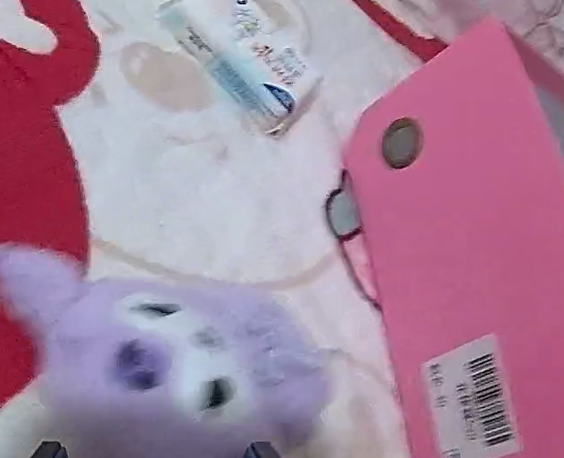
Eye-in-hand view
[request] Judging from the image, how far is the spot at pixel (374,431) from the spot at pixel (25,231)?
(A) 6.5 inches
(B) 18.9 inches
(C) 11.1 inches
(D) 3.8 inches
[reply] A
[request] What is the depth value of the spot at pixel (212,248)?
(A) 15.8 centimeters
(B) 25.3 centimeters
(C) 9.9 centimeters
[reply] B
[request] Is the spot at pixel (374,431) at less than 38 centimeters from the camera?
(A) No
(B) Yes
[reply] B
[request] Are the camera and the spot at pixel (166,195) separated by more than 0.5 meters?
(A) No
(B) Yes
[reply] A
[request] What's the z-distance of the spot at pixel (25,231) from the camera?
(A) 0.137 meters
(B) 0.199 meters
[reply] B
